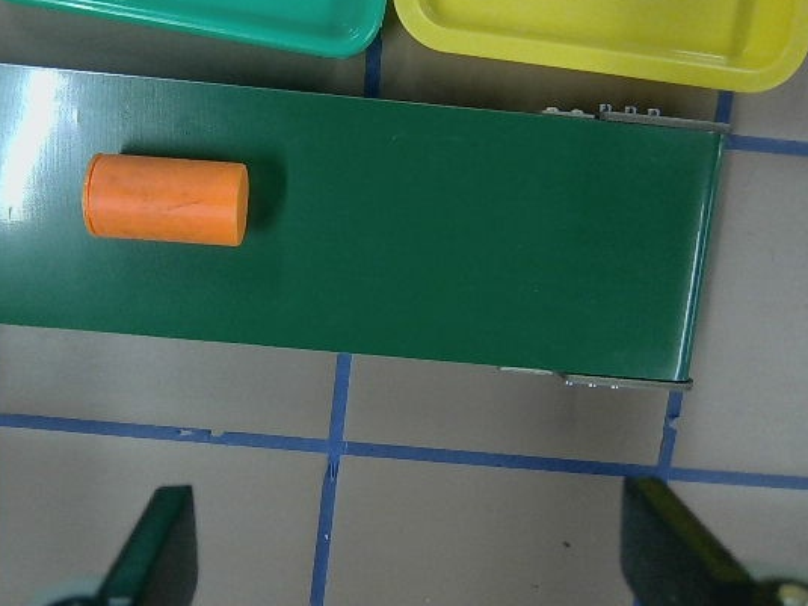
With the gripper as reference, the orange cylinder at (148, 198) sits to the left.
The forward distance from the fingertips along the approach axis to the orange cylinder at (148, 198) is 22.2 cm.
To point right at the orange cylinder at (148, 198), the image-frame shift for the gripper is up.
